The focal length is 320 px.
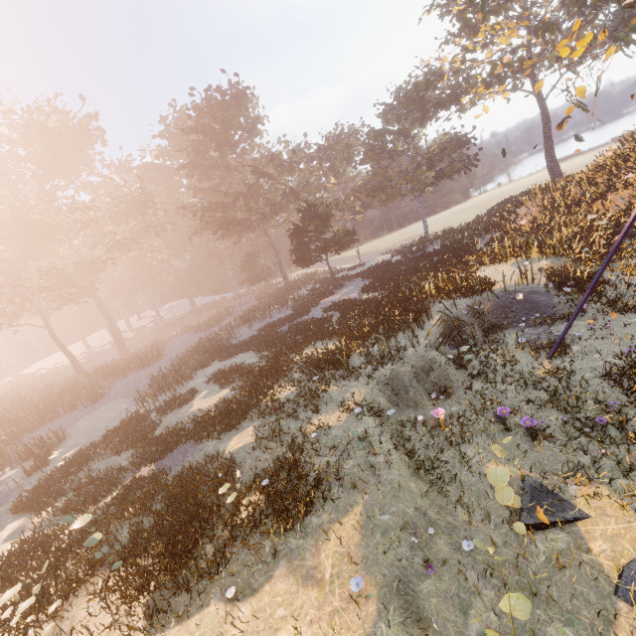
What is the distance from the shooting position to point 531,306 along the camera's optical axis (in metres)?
13.9

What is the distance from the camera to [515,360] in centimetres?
1156

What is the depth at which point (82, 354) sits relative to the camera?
7006 cm

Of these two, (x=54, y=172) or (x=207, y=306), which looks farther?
(x=207, y=306)

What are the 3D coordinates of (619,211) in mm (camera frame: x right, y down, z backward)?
(16672, -5905, -17578)

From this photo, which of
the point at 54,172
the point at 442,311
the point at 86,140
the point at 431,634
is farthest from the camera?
the point at 86,140

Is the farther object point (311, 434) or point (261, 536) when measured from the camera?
point (311, 434)

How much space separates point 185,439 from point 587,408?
553 inches

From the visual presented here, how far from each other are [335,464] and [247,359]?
14.7 metres

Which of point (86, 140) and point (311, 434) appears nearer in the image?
point (311, 434)

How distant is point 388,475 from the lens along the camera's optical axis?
25.0 feet

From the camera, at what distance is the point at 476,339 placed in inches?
557

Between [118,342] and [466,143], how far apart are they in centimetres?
5582

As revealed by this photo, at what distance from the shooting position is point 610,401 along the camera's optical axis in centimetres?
789

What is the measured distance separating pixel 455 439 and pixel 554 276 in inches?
427

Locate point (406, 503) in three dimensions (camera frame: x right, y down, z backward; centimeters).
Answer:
(191, 398, -684)

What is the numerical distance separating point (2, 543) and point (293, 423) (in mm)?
12364

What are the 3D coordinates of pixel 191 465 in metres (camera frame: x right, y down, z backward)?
(-4.60, 5.36, -11.55)

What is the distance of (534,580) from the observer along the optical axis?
5352mm

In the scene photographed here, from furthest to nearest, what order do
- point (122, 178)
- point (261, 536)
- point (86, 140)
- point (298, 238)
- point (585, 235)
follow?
point (122, 178) → point (86, 140) → point (298, 238) → point (585, 235) → point (261, 536)

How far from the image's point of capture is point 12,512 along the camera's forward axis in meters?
13.9

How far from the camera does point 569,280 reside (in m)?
14.0

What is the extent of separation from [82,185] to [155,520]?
180 ft
